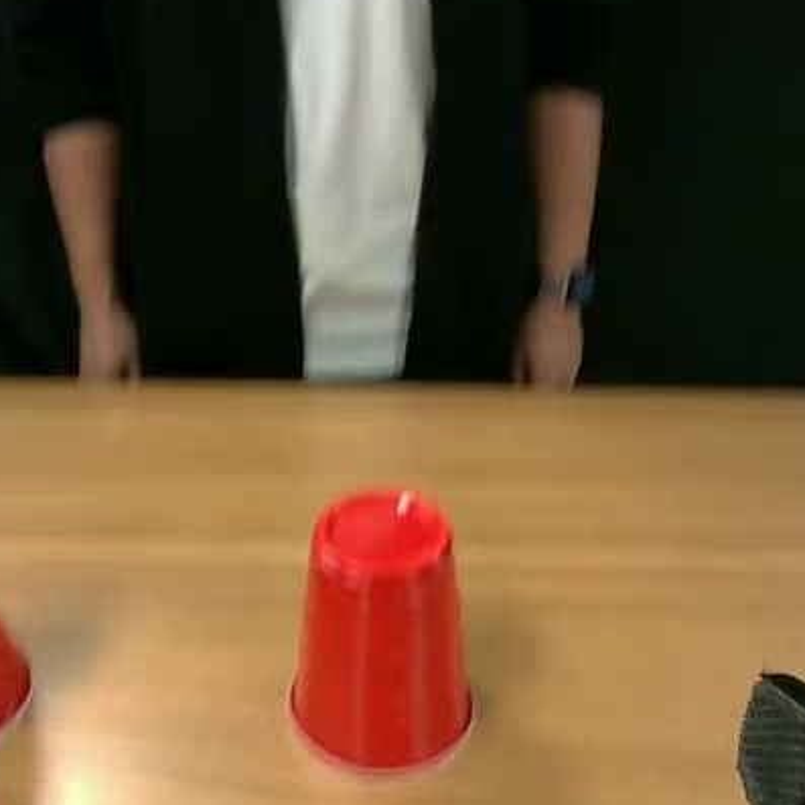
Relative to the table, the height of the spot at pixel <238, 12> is 30.3 centimetres.
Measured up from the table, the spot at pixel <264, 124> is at 22.1 centimetres.
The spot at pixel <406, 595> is 10.1 centimetres above the table.
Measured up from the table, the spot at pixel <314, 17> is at 29.9 centimetres.
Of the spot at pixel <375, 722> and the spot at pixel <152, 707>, the spot at pixel <152, 707> is lower.
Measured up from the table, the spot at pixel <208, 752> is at 0.0 centimetres.
